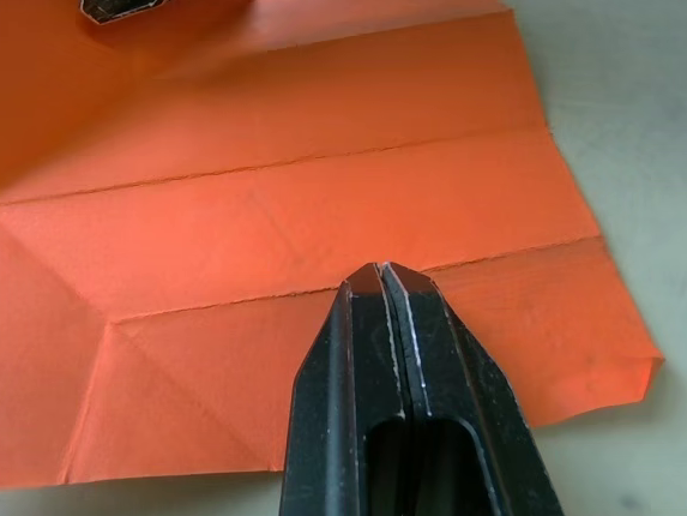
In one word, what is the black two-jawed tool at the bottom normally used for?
Gripping
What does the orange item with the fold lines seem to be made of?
Paper or thin card
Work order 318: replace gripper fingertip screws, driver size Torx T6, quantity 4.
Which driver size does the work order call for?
The work order calls for a Torx T6 driver.
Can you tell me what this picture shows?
A creased orange sheet, apparently paper, lies on a pale grey surface, with a closed black gripper in front of it and part of another dark object at the top left.
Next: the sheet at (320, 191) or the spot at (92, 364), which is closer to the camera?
The spot at (92, 364) is closer.
